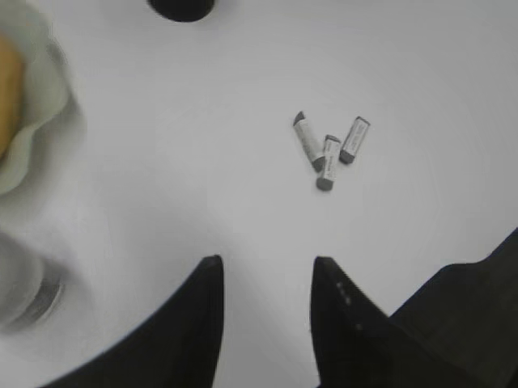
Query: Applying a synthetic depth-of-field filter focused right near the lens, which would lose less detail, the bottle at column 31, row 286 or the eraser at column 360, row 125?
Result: The bottle.
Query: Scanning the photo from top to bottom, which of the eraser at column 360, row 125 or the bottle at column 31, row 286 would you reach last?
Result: The bottle.
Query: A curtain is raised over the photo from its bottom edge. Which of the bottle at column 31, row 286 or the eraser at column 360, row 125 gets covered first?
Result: The bottle.
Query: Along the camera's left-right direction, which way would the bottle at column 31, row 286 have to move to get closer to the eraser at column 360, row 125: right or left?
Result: Right.
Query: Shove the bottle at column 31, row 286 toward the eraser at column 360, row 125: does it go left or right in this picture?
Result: Right.
